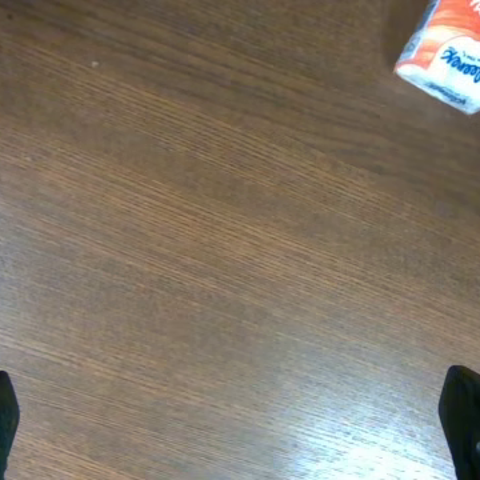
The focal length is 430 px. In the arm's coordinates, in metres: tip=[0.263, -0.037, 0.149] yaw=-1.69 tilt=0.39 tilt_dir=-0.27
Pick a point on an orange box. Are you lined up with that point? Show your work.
Orange box: at (468, 40)
Where the gripper would land: (213, 277)
Offset right in the image: about 0.134 m
Offset up in the image: about 0.132 m
Image right, in the arm's axes = (cos(yaw), sin(yaw)) = (cos(-1.69), sin(-1.69)) = (-0.119, -0.993)
Image up, in the arm's axes = (-sin(yaw), cos(yaw)) = (0.993, -0.119)
Move = offset right * image right + offset up * image up = 0.134 * (-0.119, -0.993) + 0.132 * (0.993, -0.119) = (0.115, -0.149) m
Goal = tip + move = (0.263, -0.037) + (0.115, -0.149) = (0.378, -0.186) m
Length of the move = sqrt(0.115^2 + (-0.149)^2) = 0.188 m
Lined up (within 0.02 m)? 0.188 >= 0.02, so no
